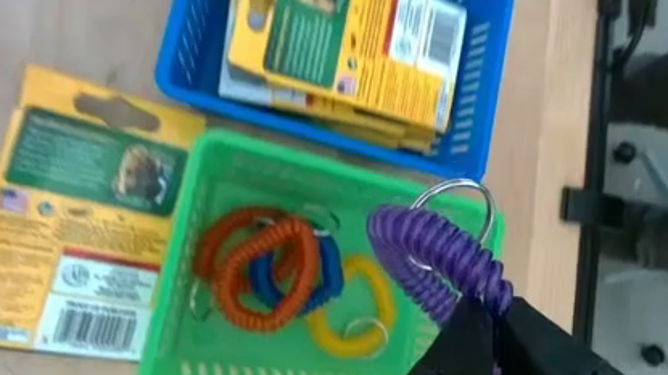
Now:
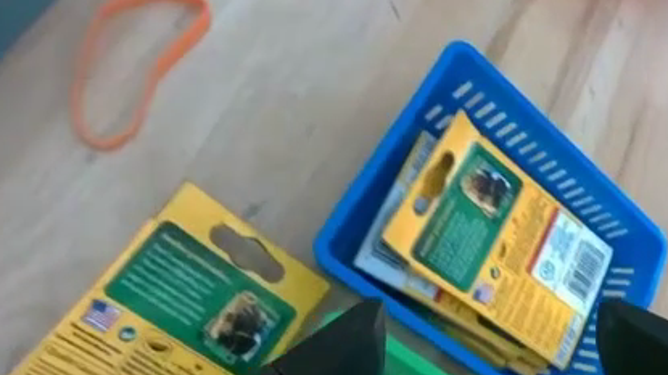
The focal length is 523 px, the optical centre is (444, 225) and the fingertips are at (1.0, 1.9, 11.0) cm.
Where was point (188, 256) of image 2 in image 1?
[65, 130]
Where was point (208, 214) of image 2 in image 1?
[64, 89]
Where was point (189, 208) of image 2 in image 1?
[44, 88]
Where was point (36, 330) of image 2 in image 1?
out of view
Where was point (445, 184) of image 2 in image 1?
out of view
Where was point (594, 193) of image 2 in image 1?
out of view
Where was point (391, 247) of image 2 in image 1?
[243, 67]
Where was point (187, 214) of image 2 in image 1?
[45, 94]
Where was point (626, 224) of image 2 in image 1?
out of view
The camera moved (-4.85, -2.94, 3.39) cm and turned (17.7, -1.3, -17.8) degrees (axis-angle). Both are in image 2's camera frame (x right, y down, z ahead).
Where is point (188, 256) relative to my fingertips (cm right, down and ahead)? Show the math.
Match in image 1: (65, 130)
Lens distortion: small
With the camera's turn undone = (65, 130) rotated by (-17.7, 1.3, 17.8) degrees = (117, 187)
Disparity in x = 117 − 188 = -71 px
Pixels from centre = 117 − 444 = -327 px
Depth = (focal length × move right − pixels from centre × move ahead) ÷ disparity = (523 × (-4.85) − (-327) × 3.39) ÷ (-71) = (-2536.55 − (-1108.53)) ÷ (-71) = -1428.02 ÷ (-71) = 20.1 cm
Right of the camera = (x − centre x) × depth ÷ focal length = (188 − 444) × 20.1 ÷ 523 = -9.8 cm
Down from the camera = (y − centre y) × depth ÷ focal length = (256 − 225) × 20.1 ÷ 523 = 1.2 cm
Offset = (right, down, depth) − fingertips = (-9.8, 1.2, 20.1) − (1.0, 1.9, 11.0) = (-10.8, -0.7, 9.1) cm
If I closed now, would that point be between the fingertips? no
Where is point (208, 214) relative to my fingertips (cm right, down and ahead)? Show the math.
Match in image 1: (64, 89)
Lens distortion: small
With the camera's turn undone = (64, 89) rotated by (-17.7, 1.3, 17.8) degrees = (135, 153)
Disparity in x = 135 − 208 = -73 px
Pixels from centre = 135 − 444 = -309 px
Depth = (focal length × move right − pixels from centre × move ahead) ÷ disparity = (523 × (-4.85) − (-309) × 3.39) ÷ (-73) = (-2536.55 − (-1047.51)) ÷ (-73) = -1489.04 ÷ (-73) = 20.4 cm
Right of the camera = (x − centre x) × depth ÷ focal length = (208 − 444) × 20.4 ÷ 523 = -9.2 cm
Down from the camera = (y − centre y) × depth ÷ focal length = (214 − 225) × 20.4 ÷ 523 = -0.4 cm
Offset = (right, down, depth) − fingertips = (-9.2, -0.4, 20.4) − (1.0, 1.9, 11.0) = (-10.2, -2.3, 9.4) cm
If I closed now, would that point be between the fingertips? no
